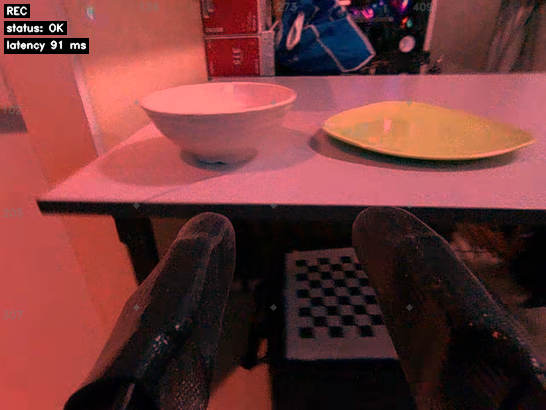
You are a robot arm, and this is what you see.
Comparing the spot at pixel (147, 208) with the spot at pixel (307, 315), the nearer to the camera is the spot at pixel (147, 208).
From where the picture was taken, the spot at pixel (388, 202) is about 27.4 centimetres away.
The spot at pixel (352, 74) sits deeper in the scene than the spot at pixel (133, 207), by 67.1 centimetres.
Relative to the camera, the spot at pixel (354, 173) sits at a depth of 32.8 centimetres.
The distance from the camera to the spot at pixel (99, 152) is 47.5 centimetres.
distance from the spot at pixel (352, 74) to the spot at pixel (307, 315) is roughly 65.8 centimetres
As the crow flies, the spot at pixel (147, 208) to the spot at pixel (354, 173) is 19.0 centimetres.
